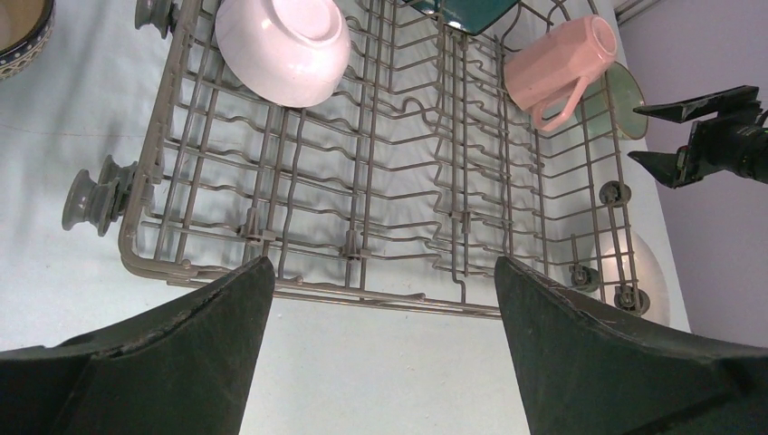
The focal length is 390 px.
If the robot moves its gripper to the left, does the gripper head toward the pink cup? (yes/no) No
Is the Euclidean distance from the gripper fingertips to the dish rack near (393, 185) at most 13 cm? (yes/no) No
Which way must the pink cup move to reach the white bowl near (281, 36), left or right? Left
